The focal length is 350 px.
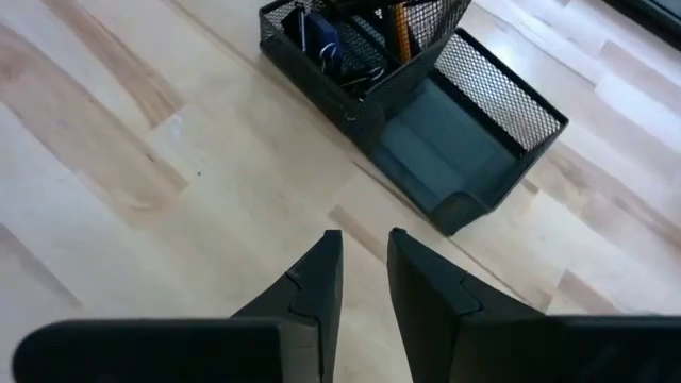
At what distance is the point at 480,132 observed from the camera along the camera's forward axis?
280 mm

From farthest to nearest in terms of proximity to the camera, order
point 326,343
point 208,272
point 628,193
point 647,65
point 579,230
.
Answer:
point 647,65
point 628,193
point 579,230
point 208,272
point 326,343

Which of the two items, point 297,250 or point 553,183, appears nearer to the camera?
point 297,250

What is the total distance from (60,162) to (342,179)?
0.592ft

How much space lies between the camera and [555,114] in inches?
9.26

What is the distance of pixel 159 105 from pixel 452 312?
24.7 centimetres

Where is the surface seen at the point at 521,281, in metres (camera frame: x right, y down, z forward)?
(0.127, 0.063, 0.238)

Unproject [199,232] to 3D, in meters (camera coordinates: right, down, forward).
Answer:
(-0.086, 0.026, 0.214)

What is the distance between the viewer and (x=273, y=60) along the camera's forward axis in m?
0.268

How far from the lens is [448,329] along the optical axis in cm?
6.3

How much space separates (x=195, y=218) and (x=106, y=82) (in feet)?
0.401

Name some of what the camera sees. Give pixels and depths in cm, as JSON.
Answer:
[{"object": "orange pen", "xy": [399, 25], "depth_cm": 24.3}, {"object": "organizer", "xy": [427, 106], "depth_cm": 28.1}]

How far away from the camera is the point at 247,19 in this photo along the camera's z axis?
0.285 metres

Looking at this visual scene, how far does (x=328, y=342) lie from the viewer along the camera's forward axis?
70mm

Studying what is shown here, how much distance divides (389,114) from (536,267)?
0.154 metres

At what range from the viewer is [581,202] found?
272mm

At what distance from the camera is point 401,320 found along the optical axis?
0.299 feet

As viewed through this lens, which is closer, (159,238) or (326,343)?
(326,343)
